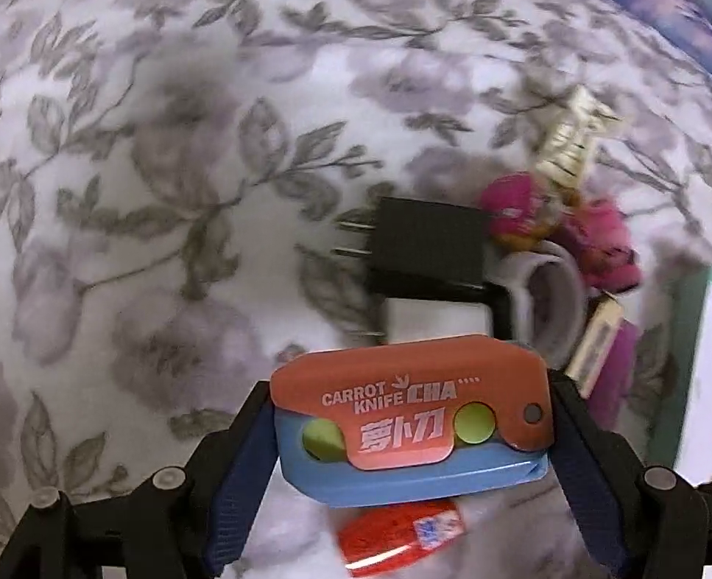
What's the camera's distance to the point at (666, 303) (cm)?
It's about 22.7 cm away.
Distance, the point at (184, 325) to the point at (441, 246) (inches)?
Roughly 4.8 in.
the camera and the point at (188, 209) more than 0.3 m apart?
no
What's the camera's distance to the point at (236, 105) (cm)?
Estimated at 23.4 cm.
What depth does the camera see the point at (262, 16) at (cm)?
25.9 cm from the camera.
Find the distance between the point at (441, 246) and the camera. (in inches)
That's 7.5 in.
